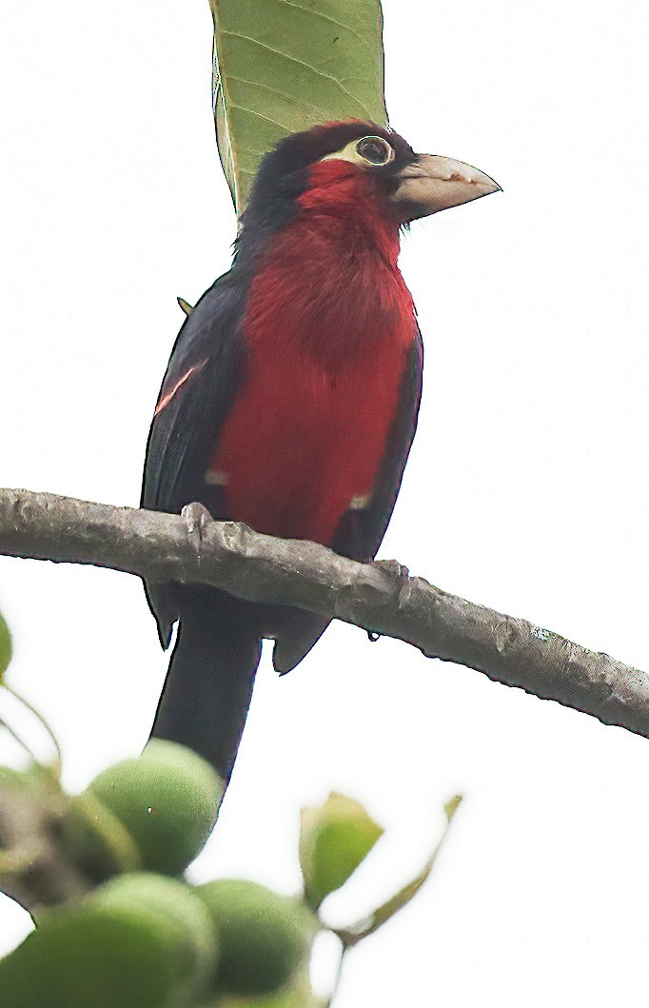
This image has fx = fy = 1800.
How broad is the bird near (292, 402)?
approximately 80 millimetres

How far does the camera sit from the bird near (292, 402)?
approximately 557 millimetres

